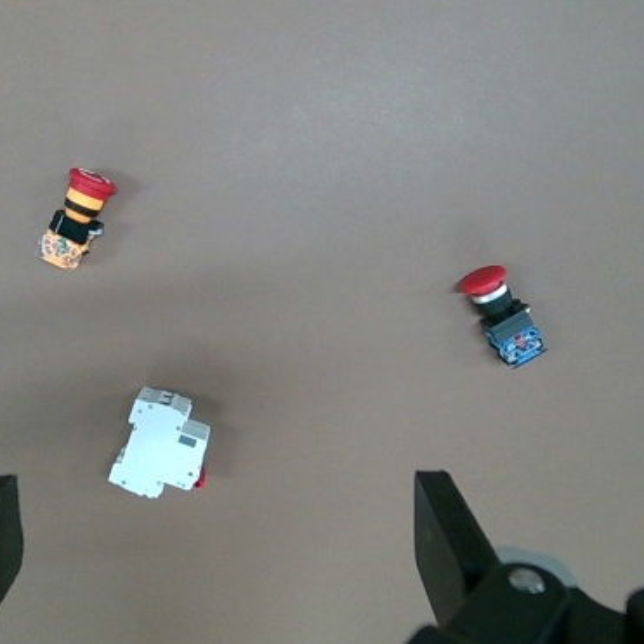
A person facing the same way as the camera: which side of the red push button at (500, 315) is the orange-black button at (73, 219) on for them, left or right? left
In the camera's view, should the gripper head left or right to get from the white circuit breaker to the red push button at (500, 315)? right
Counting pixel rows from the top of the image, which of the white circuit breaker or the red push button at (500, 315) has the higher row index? the white circuit breaker
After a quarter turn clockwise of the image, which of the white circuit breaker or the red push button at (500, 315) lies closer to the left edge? the white circuit breaker
